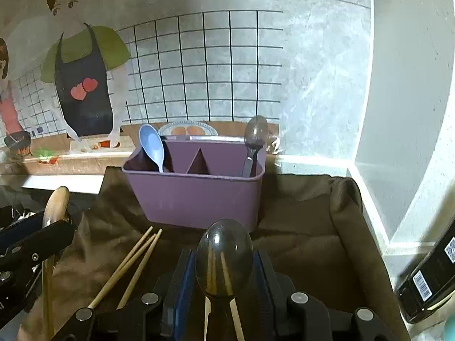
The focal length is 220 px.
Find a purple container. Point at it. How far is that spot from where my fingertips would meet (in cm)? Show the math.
Where the fingertips would meet: pixel (226, 260), depth ≈ 12.9 cm
Purple container: pixel (202, 188), depth ≈ 27.2 cm
Forward = object depth − fingertip depth = 27.2 − 12.9 = 14.3 cm
Right of the fingertips ≈ -2.8 cm
Down from the fingertips ≈ -4.8 cm
Total distance = √(forward² + right² + down²) = √(14.3² + (-2.8)² + (-4.8)²) = 15.3 cm
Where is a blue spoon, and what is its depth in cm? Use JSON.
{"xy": [151, 142], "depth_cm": 31.9}
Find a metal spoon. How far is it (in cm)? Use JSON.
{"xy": [256, 129], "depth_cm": 28.9}
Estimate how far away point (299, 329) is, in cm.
6.5
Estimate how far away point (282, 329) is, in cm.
6.6
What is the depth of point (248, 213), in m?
0.292
